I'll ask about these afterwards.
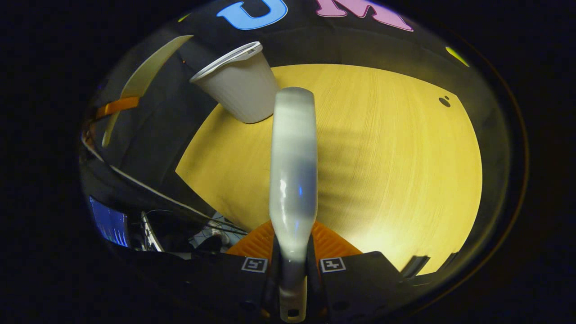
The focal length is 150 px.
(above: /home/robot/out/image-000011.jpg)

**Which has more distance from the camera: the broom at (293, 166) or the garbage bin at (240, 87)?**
the garbage bin

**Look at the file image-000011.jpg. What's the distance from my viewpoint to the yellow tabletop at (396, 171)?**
0.233 meters

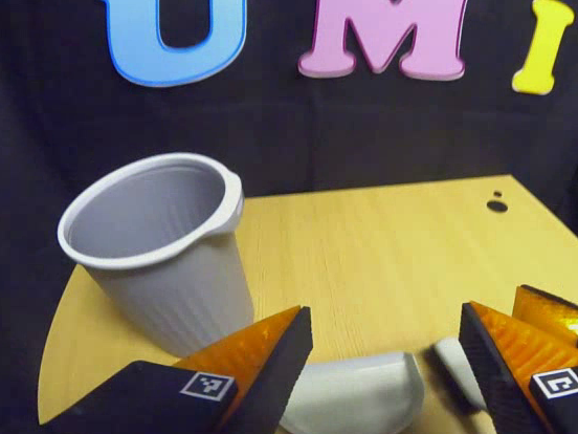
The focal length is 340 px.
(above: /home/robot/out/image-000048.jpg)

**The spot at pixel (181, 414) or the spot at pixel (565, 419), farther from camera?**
the spot at pixel (181, 414)

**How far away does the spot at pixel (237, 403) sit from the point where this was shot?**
0.076 meters

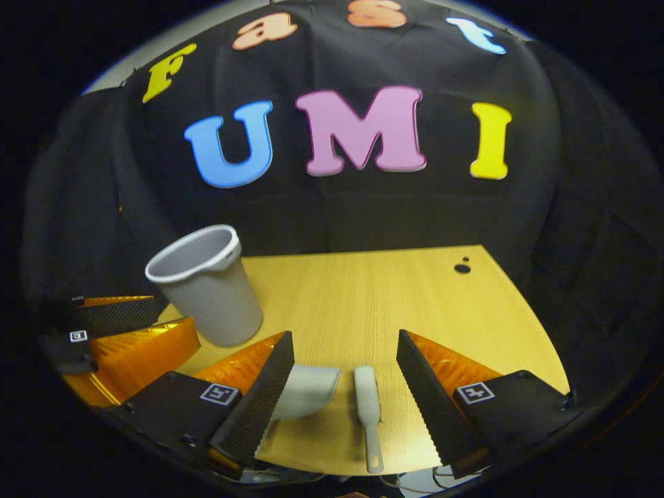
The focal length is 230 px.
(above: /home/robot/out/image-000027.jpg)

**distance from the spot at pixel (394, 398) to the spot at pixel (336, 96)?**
0.661 meters

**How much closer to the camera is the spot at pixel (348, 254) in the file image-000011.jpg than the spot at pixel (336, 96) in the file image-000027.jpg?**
0.284 meters

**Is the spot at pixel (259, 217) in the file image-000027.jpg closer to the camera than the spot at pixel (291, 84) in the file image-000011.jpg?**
no

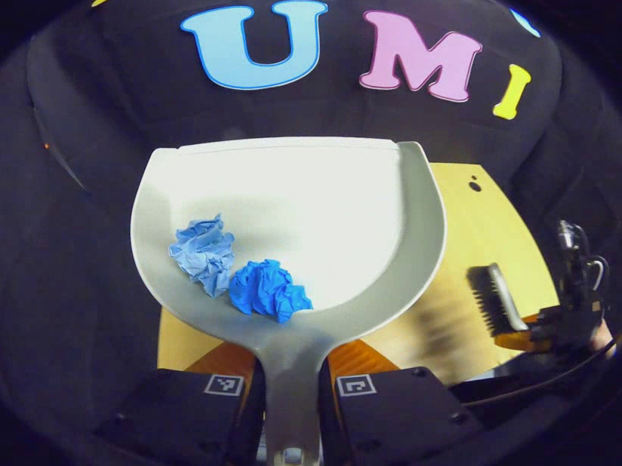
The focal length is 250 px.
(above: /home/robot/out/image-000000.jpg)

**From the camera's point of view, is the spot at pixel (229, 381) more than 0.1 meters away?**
no

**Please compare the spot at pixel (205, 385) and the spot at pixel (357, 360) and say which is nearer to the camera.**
the spot at pixel (205, 385)

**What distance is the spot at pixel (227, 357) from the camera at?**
0.092 meters

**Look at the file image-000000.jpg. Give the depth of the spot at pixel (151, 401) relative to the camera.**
0.044 meters

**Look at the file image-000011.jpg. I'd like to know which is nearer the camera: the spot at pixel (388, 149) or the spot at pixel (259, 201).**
the spot at pixel (388, 149)

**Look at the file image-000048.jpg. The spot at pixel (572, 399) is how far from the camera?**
0.046 meters

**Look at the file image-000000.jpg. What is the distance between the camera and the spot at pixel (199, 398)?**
0.053 meters

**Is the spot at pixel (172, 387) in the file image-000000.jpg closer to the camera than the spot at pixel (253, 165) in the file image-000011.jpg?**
yes

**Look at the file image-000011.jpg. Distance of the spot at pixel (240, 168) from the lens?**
0.369 meters

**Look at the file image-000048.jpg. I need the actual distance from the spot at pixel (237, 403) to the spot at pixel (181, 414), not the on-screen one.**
0.017 meters

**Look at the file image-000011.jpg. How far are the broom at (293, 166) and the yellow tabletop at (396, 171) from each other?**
0.254 meters

